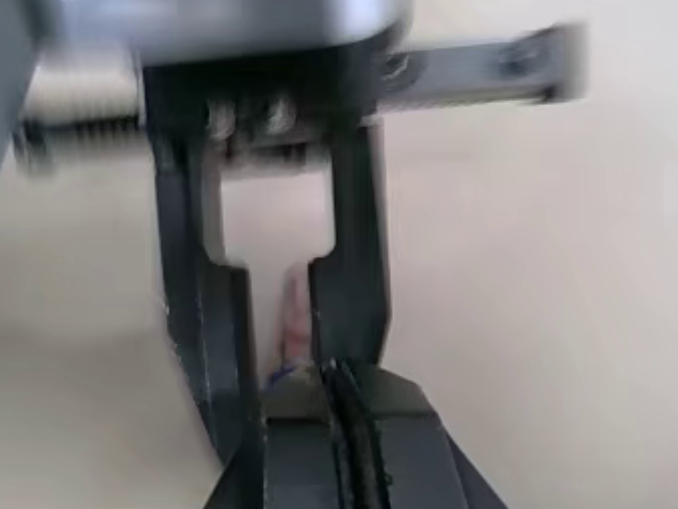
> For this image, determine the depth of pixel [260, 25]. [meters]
0.094 m
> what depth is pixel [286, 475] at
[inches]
2.6 in
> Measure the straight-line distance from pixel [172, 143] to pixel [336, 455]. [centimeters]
7.8 cm
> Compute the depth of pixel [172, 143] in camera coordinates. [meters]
0.135 m
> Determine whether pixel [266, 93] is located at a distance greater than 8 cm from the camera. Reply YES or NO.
YES
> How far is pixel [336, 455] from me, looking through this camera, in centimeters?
7.2 cm
